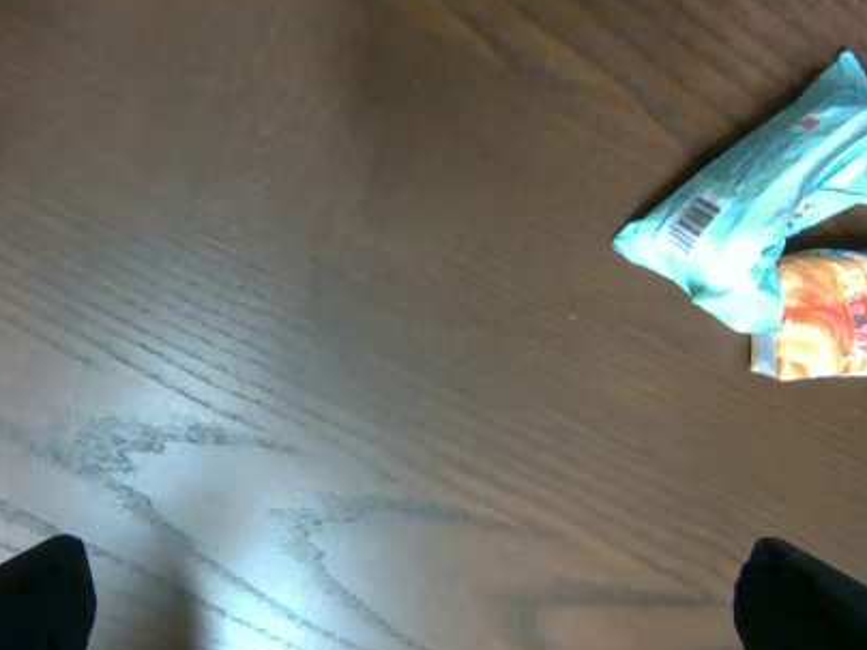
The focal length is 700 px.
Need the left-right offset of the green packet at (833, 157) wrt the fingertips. It's 6.3 in right.
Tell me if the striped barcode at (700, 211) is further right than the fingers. Yes
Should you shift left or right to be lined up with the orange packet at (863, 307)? Right, I think.
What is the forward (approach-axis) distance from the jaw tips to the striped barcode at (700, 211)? Around 7.9 in forward.
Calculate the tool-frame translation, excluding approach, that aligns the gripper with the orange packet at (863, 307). Move 7.4 in right and 1.9 in down.
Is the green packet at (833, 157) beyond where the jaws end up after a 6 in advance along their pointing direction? Yes
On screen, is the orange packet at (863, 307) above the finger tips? Yes.
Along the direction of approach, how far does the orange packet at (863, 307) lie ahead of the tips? Still 7.7 in.
